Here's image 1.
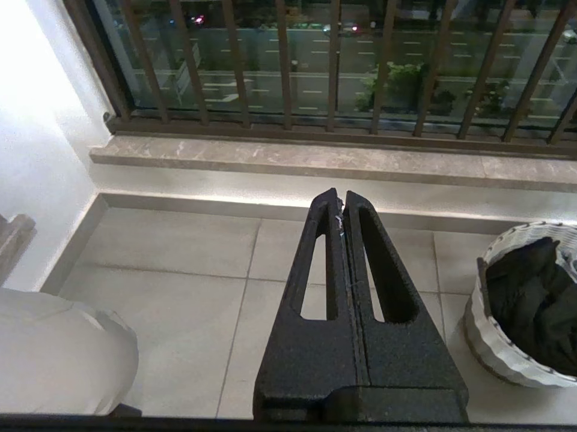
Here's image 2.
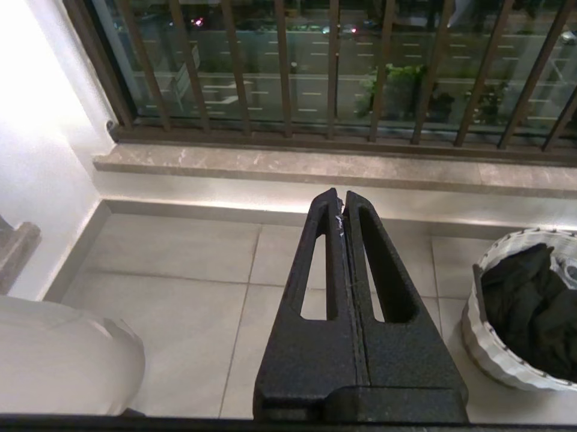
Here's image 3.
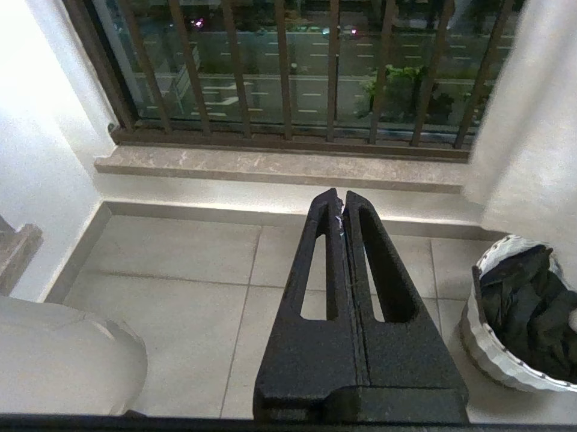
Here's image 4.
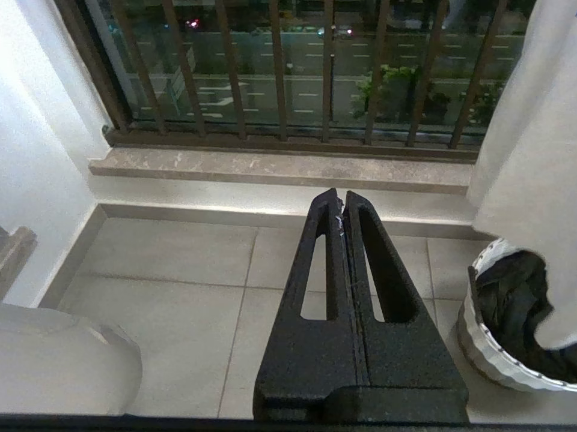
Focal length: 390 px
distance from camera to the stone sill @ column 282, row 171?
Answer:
Roughly 119.9 centimeters from the viewpoint.
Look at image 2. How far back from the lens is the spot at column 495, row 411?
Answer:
99.8 centimeters.
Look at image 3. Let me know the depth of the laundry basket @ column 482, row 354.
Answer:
Roughly 87.8 centimeters from the viewpoint.
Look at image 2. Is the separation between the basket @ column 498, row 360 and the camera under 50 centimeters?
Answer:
No.
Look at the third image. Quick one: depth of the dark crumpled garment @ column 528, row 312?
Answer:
Close to 84.6 centimeters.
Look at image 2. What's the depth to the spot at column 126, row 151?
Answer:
126.9 centimeters from the camera.
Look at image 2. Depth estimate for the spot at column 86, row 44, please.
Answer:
Roughly 109.0 centimeters from the viewpoint.
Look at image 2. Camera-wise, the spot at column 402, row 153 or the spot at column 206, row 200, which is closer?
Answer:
Pretty sure it's the spot at column 402, row 153.
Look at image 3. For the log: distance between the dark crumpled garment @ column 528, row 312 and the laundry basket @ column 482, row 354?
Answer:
Estimated: 14.1 centimeters.
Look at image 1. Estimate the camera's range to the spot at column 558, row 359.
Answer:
Depth: 78.1 centimeters.
